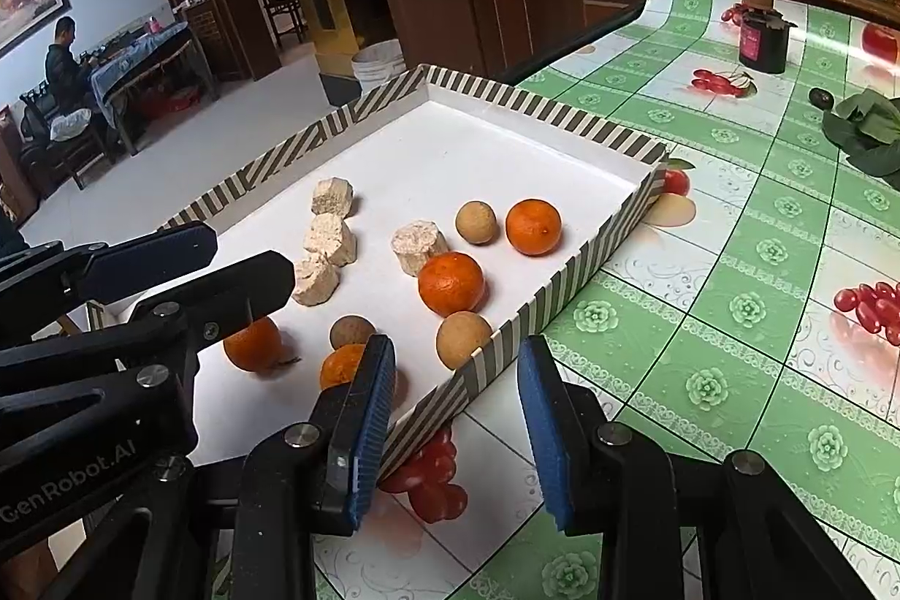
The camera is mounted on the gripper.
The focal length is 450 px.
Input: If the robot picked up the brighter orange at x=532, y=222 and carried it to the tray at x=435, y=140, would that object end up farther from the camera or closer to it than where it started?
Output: Farther.
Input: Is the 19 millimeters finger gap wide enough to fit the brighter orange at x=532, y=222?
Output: No.
